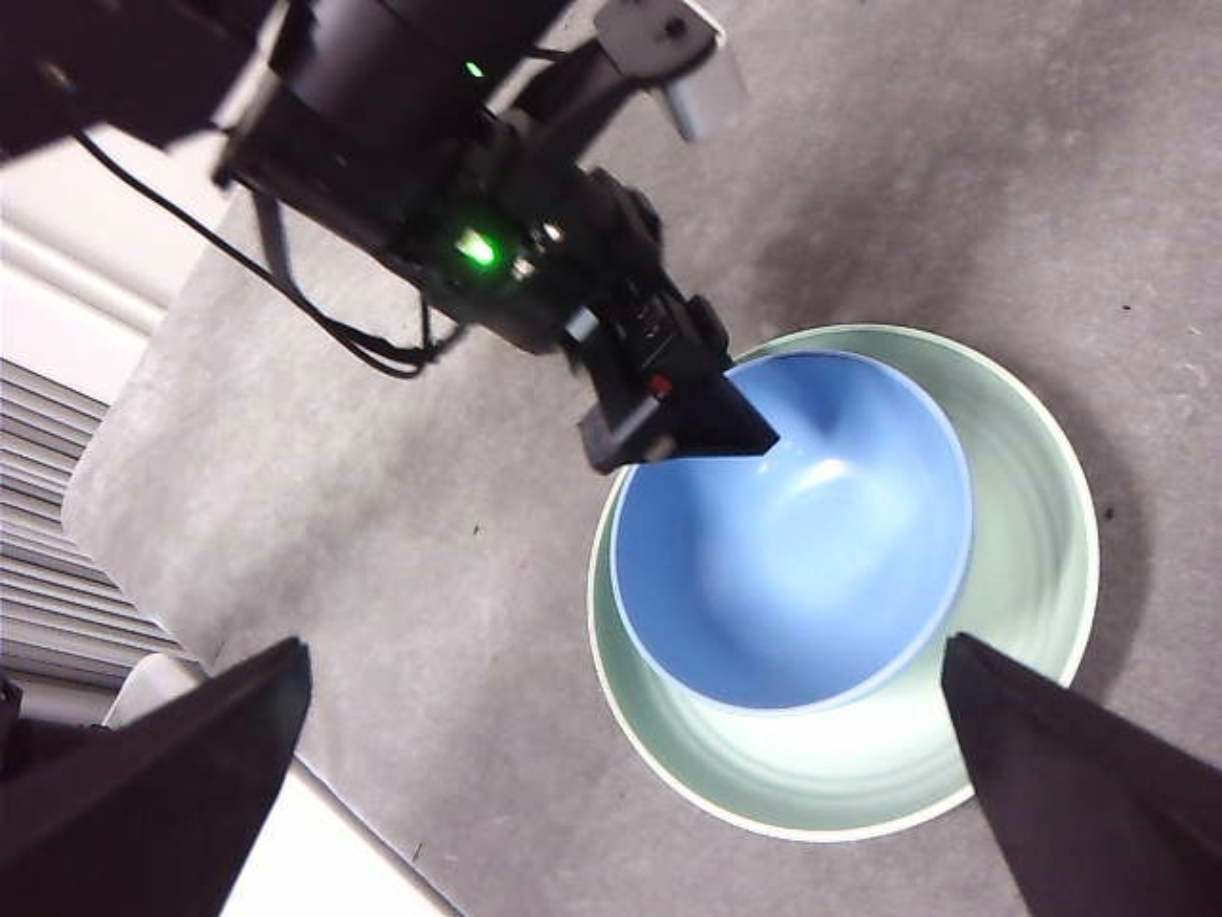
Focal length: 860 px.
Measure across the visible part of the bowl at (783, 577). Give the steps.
Real span ≈ 13.3 cm
Opposite edges: (662, 673), (934, 402)
Span in the image = √((934 − 662)² + (673 − 402)²) = 384 px
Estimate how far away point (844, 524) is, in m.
0.35
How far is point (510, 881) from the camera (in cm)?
37.2
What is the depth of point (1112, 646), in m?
0.29
